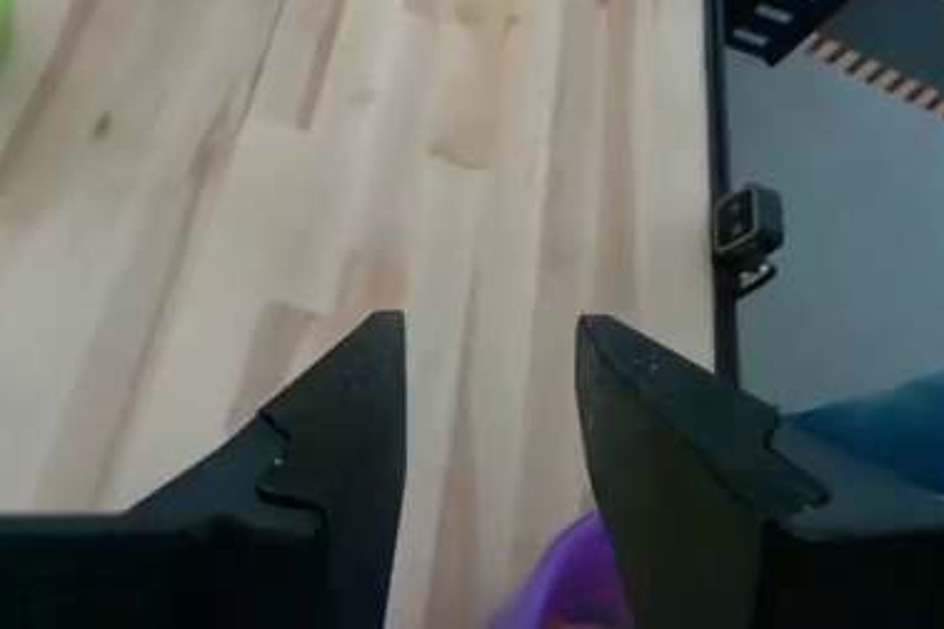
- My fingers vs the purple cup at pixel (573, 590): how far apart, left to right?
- Looks like 5.9 centimeters right.
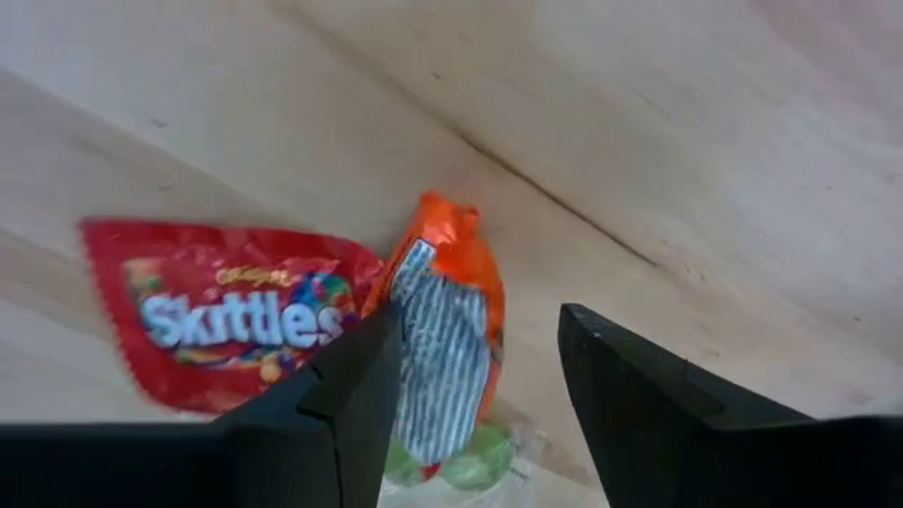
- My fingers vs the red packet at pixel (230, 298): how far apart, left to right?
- Looks like 6.3 centimeters left.
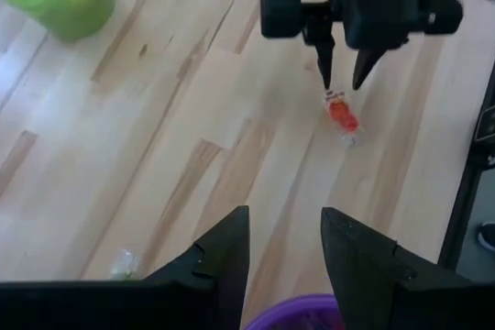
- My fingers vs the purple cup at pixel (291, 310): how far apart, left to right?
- Looks like 1.2 centimeters right.
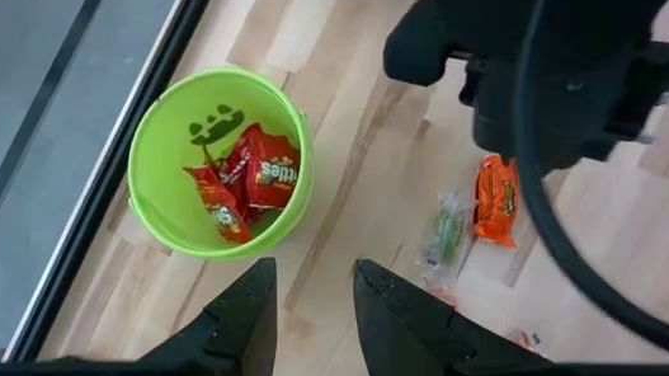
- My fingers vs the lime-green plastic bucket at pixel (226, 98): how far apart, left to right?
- Looks like 5.7 centimeters left.
